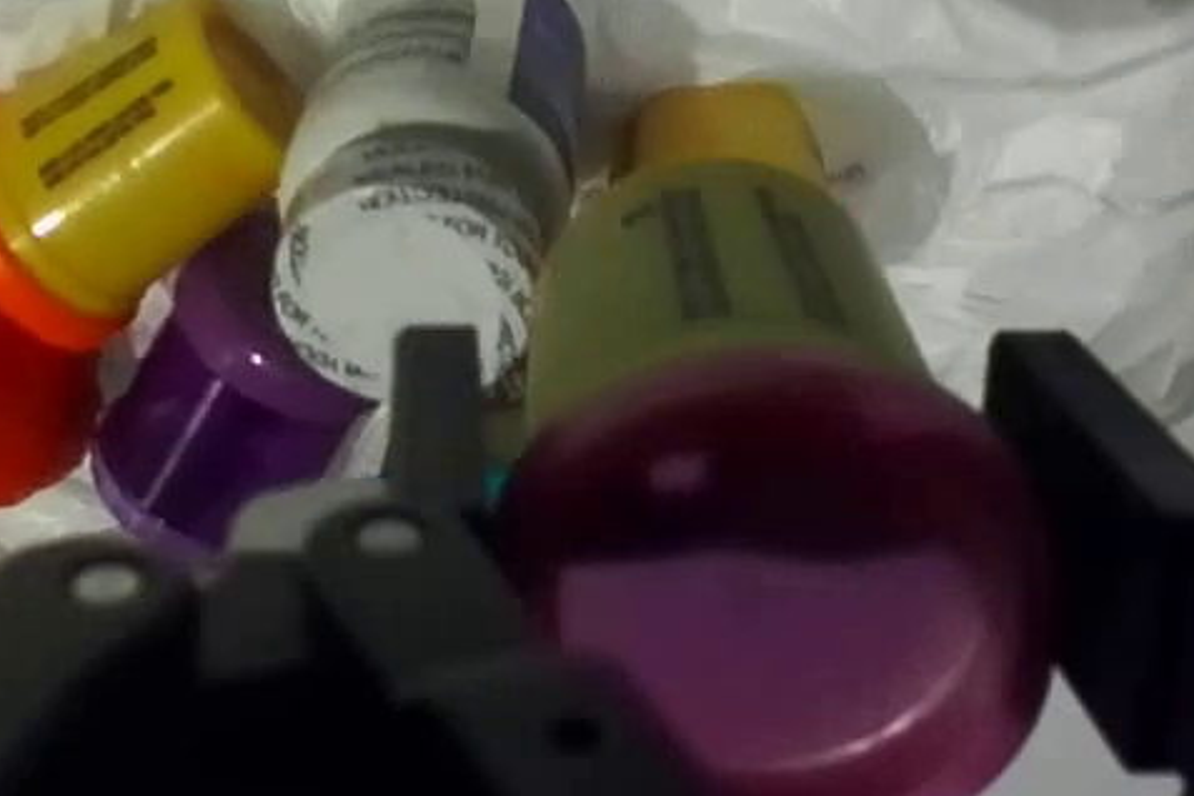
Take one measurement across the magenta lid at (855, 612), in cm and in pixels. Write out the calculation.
True span ≈ 4.3 cm
Edges: (626, 387), (1008, 763)
Apparent span = √((1008 - 626)² + (763 - 387)²) = 536 px
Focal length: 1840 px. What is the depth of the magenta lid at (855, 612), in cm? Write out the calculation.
Depth = focal length · true span / apparent span = 1840 · 4.3 / 536 = 14.8 cm
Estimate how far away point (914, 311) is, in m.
0.356
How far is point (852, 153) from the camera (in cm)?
33.6
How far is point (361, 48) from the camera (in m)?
0.296
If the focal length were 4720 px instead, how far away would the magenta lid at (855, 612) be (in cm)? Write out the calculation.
Depth = focal length · true span / apparent span = 4720 · 4.3 / 536 = 37.9 cm
